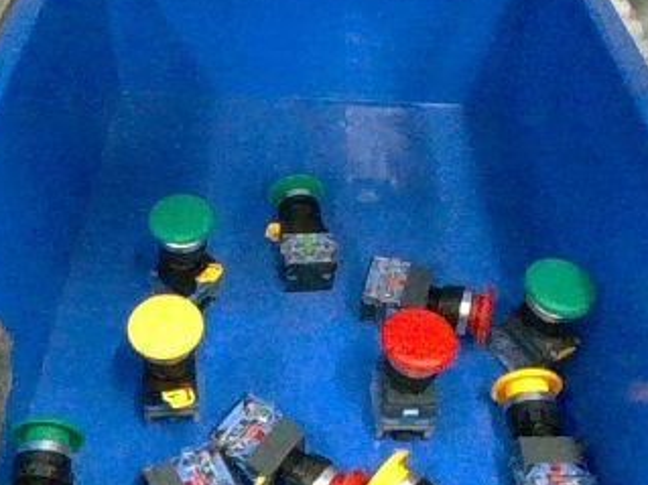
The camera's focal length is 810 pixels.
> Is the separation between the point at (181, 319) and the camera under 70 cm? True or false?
True.
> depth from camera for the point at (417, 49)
65.7 cm.
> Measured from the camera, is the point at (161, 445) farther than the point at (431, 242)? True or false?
False.
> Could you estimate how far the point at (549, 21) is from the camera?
56.4 cm.
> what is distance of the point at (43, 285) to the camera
47.0 cm.
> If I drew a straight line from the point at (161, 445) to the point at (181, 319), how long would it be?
6.6 cm.
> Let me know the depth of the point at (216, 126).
65.1 cm.
